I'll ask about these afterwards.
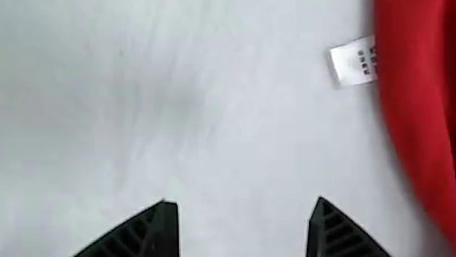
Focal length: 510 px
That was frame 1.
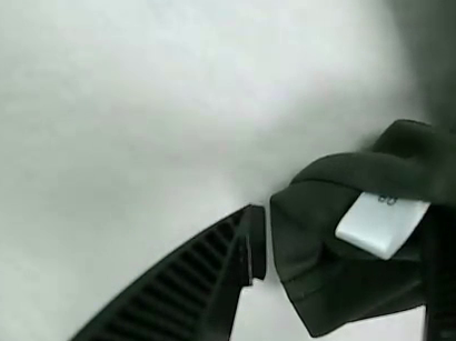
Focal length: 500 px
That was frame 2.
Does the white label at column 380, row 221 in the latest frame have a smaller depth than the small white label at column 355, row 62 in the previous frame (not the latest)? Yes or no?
yes
